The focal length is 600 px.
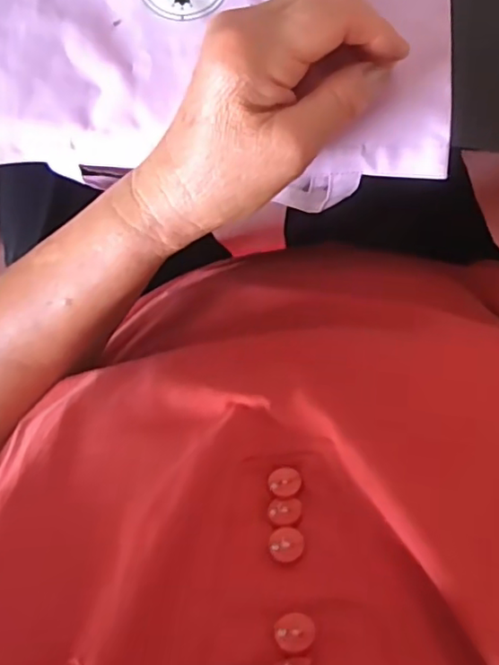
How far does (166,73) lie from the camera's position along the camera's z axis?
28.5cm

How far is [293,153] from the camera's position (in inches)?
9.16

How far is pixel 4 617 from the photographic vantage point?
218mm

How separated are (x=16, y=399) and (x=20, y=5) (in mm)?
193

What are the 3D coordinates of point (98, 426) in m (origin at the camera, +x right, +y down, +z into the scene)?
(-0.062, 0.036, 0.273)

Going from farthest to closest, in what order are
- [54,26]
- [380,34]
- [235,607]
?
[54,26] > [380,34] > [235,607]

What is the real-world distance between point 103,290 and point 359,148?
0.143 meters

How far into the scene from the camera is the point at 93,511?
24.4cm

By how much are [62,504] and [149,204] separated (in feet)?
0.395

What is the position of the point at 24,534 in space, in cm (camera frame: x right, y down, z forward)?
(-7.8, 6.7, 24.2)

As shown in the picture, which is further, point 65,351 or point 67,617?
point 65,351

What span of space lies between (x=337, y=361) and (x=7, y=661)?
149 millimetres

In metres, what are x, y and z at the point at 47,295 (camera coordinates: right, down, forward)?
(-0.092, -0.020, 0.287)

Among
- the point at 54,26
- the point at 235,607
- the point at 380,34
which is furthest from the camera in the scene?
the point at 54,26

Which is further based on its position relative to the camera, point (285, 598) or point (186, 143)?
point (186, 143)

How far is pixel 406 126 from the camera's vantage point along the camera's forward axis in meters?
0.284

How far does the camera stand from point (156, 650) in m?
0.201

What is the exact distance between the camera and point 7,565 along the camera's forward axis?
233 mm

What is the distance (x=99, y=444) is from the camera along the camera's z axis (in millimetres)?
265

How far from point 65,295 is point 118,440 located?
0.070 meters

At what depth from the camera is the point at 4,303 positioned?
0.296 metres

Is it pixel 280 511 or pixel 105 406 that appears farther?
pixel 105 406

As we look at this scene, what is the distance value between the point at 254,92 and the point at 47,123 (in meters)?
0.129
